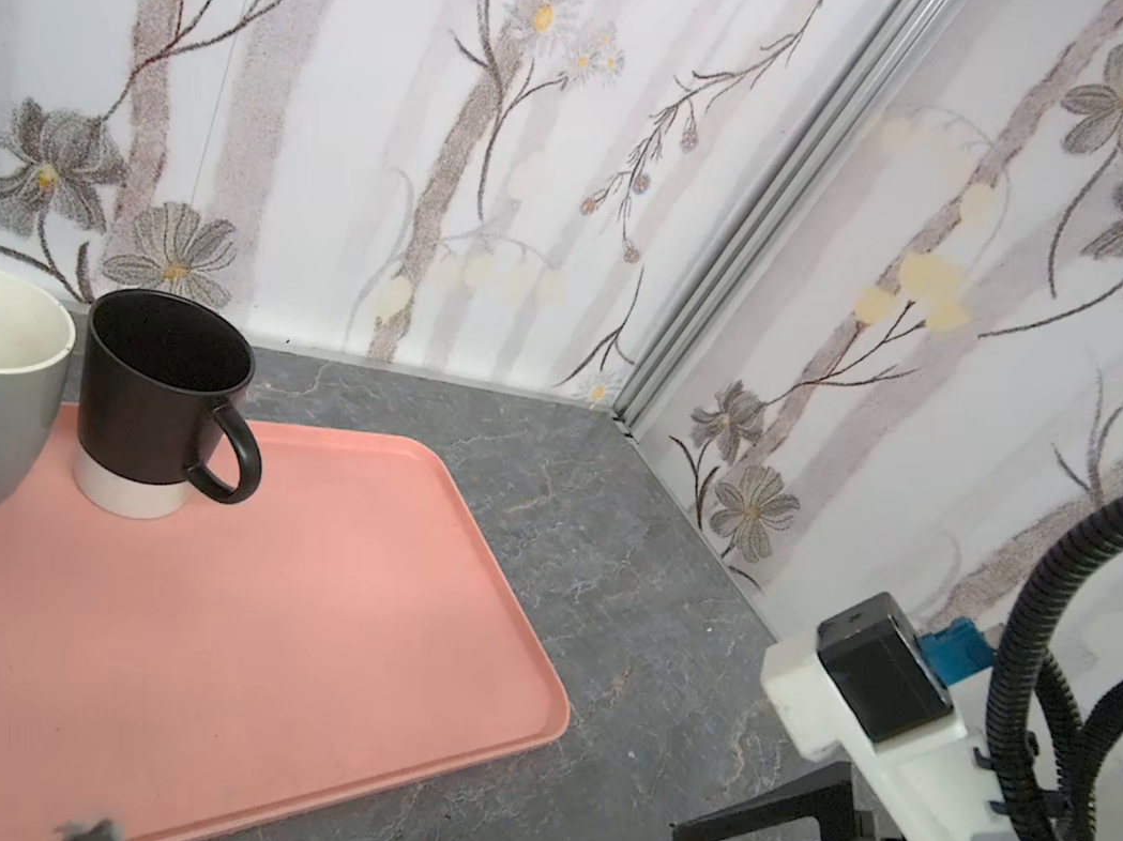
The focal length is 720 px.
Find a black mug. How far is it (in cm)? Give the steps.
Pixel: (154, 399)
Opposite edges: (79, 403), (236, 403)
Size in pixels = 236 - 79 = 157 px
Actual size: about 8.2 cm
Distance = focal length * actual size / size in pixels = 720 * 8.2 / 157 = 37.6 cm
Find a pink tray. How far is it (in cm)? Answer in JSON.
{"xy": [205, 671], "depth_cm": 38.3}
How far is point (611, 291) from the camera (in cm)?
85.4
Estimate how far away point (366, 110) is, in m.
0.593
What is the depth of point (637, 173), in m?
0.760
